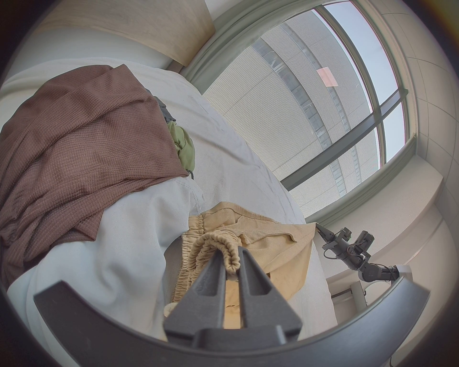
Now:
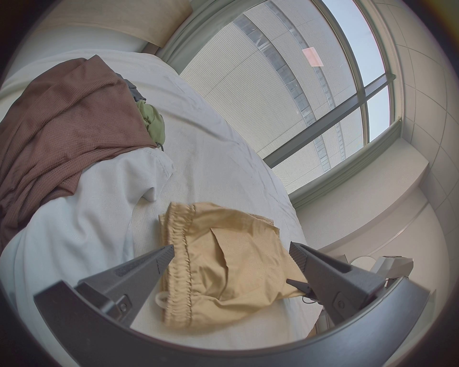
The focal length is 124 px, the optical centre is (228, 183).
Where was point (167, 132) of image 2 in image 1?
[195, 156]
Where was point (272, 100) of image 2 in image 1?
[291, 123]
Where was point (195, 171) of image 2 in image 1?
[223, 201]
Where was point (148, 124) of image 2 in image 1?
[179, 149]
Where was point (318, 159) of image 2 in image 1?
[333, 180]
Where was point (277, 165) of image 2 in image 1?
[293, 189]
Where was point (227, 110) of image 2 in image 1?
[247, 132]
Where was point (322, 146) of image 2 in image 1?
[337, 166]
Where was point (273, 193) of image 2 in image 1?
[292, 219]
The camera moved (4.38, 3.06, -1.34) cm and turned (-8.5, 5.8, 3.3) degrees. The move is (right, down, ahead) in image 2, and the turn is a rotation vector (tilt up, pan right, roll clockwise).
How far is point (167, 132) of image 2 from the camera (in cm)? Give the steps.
Match in image 1: (195, 156)
Lens distortion: too large to triangulate
Depth by eye ~ 30.2 cm
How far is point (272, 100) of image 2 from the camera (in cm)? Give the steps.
Match in image 1: (291, 123)
Lens distortion: too large to triangulate
Depth by eye ~ 105.4 cm
